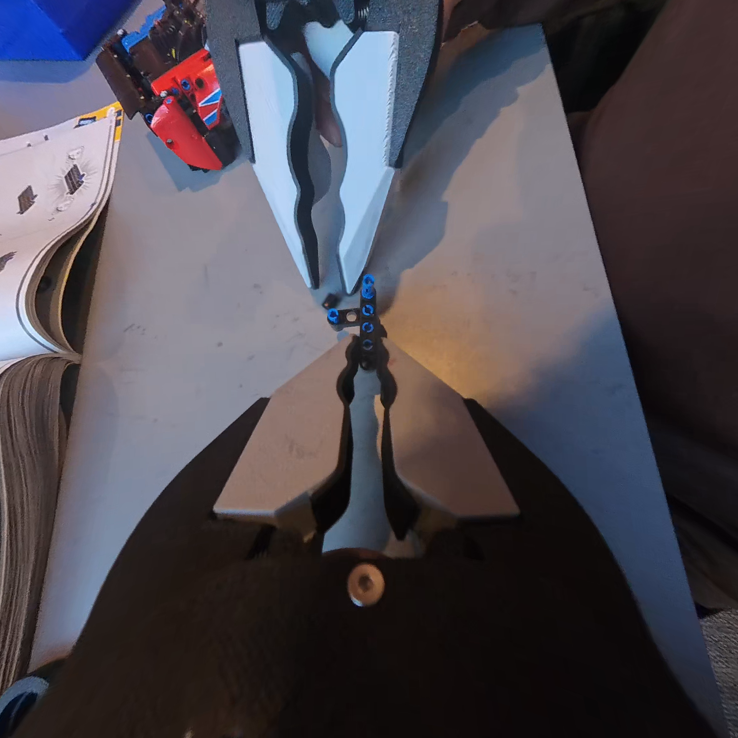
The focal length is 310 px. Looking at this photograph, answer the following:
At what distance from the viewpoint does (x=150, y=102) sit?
0.194m

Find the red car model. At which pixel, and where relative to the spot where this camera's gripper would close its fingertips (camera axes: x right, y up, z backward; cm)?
(187, 120), offset (-11.8, 14.7, -5.0)

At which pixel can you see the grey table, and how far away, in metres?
(479, 279), 0.166 metres

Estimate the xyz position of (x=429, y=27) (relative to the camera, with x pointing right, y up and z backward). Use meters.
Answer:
(0.021, 0.117, -0.106)

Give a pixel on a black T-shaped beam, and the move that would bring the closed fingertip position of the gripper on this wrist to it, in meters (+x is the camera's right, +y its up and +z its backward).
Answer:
[366,319], offset (-0.001, 0.008, 0.011)

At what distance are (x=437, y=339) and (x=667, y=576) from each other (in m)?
0.128

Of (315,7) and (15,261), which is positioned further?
(15,261)

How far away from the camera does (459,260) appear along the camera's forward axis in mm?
172

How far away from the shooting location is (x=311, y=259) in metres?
0.169

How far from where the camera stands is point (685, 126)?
11.9 cm

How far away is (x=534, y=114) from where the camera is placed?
0.624ft

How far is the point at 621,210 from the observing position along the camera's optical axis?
0.147m

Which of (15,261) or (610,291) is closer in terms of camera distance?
(610,291)

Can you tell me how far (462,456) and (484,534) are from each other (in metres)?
0.019

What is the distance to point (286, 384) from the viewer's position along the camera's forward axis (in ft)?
0.330

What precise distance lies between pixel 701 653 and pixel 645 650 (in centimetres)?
11.1

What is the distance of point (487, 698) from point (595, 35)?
0.889 metres

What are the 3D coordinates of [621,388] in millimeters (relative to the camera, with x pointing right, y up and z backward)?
(111, -8, -137)

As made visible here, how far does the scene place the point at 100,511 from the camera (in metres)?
0.171

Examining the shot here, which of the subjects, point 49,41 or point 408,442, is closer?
point 408,442
